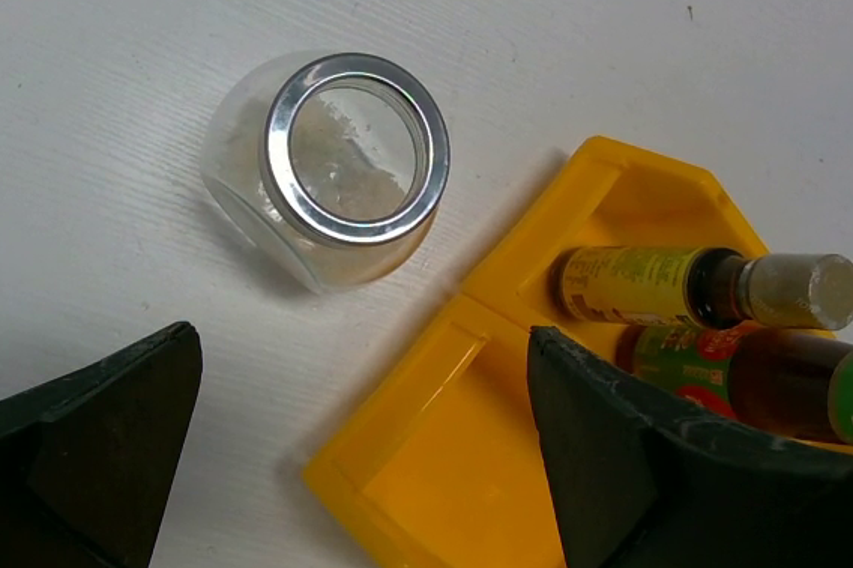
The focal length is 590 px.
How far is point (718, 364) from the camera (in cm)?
29.3
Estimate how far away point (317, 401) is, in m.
0.31
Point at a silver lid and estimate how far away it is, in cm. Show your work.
Location: (789, 289)
Edge pixels: (800, 254), (800, 326)
Size in the image = 326 − 254 = 72 px
Physical size ≈ 2.7 cm
Depth = focal length × physical size / size in the image = 590 × 2.7 / 72 = 22.1 cm
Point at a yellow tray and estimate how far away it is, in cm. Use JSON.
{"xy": [431, 475], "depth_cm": 32.2}
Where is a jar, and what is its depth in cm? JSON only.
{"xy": [325, 161], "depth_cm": 29.4}
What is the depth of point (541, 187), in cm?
34.8
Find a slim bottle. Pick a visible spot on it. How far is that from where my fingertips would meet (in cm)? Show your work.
Where the fingertips would meet: at (360, 338), depth ≈ 14.9 cm
Slim bottle: at (622, 284), depth ≈ 28.9 cm
Ahead = object depth − fingertip depth = 28.9 − 14.9 = 14.0 cm
Right of the fingertips ≈ 12.4 cm
Down from the fingertips ≈ -1.0 cm
Straight-line distance = √(ahead² + right² + down²) = √(14.0² + 12.4² + (-1.0)²) = 18.7 cm
